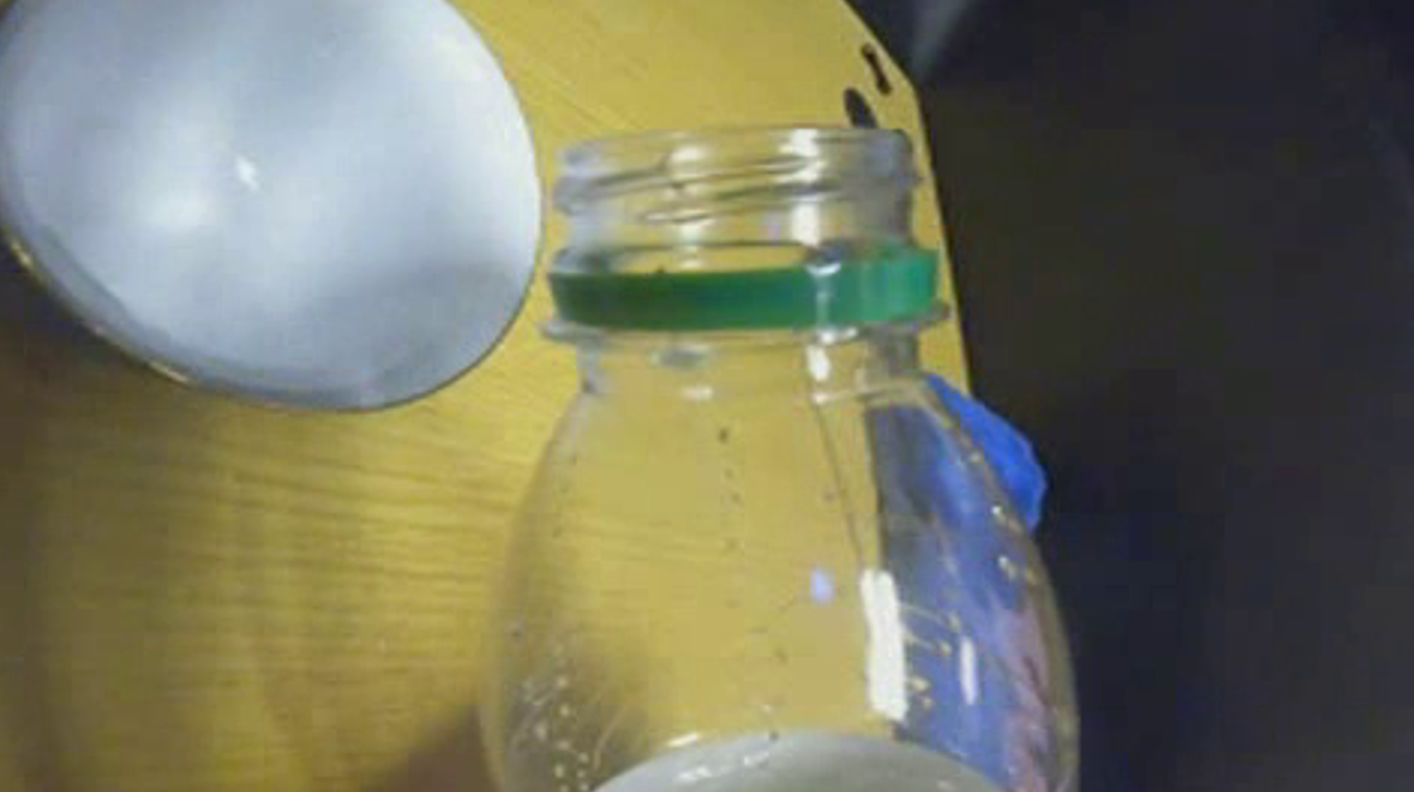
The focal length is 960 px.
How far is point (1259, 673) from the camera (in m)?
0.442
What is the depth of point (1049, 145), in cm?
53.4
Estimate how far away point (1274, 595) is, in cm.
44.1
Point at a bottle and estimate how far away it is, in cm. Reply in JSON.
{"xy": [785, 661], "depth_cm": 8.6}
